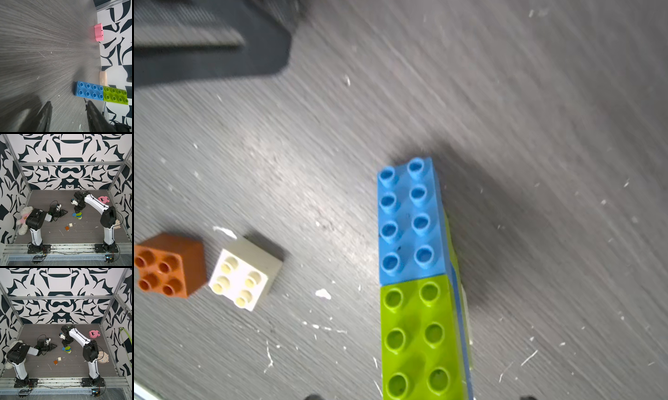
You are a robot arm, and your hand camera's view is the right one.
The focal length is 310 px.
- How wide is the blue brick at (411, 218), so I know how far to open the claw? A rough figure will do. Tell me briefly.
- Around 0.03 m across.
- What depth does the camera see the blue brick at (411, 218) at? A rough figure will do. Tell me briefly.
- Its depth is about 0.15 m.
- Give me the range from the camera to the green brick at (423, 372). A rough figure will do. Tell me briefly.
- It's 0.12 m away.
